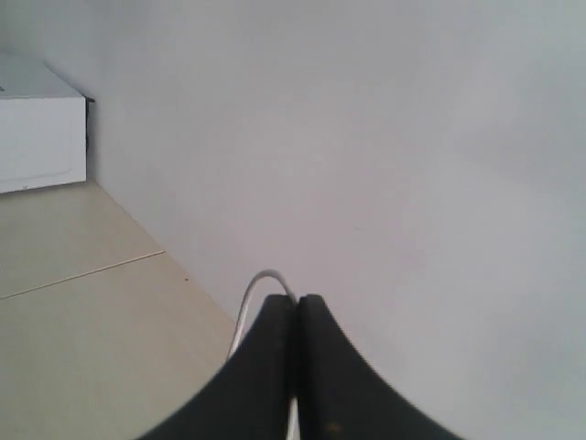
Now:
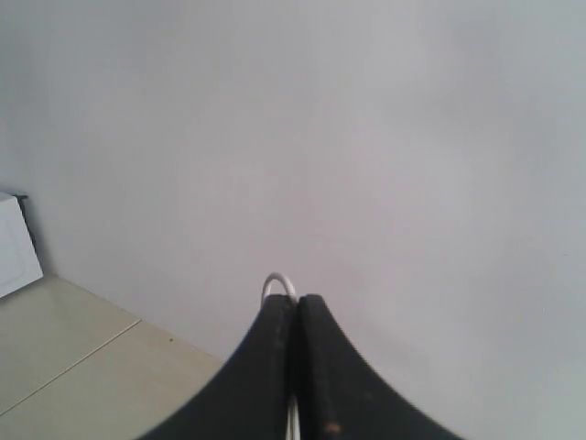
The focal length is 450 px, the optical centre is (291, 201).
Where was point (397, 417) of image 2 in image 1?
on the gripper
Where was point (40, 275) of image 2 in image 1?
[83, 178]
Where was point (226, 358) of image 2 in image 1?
[232, 314]
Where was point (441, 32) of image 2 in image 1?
[574, 75]
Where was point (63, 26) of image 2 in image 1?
out of view
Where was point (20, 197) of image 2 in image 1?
[88, 99]
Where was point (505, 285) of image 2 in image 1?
[542, 343]
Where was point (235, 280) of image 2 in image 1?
[268, 246]
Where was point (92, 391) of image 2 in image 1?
[103, 301]
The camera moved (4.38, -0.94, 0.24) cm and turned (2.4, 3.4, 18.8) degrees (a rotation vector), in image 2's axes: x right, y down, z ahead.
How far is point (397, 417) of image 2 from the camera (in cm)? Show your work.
In image 1: it moves with the camera, so can't triangulate
Estimated depth ~ 6.6 cm
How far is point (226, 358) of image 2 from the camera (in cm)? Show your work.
In image 1: (232, 314)
Lens distortion: small
Corrected for the turn = (232, 314) rotated by (-2.4, -3.4, -18.8) degrees = (248, 353)
Shift in x = 248 - 226 = 22 px
Pixels from centre = 248 - 291 = -43 px
Depth = (focal length * move right - pixels from centre * move ahead) / shift = (450 * 4.38 - (-43) * 0.24) / 22 = (1971 - (-10.32)) / 22 = 1981.32 / 22 = 90.1 cm
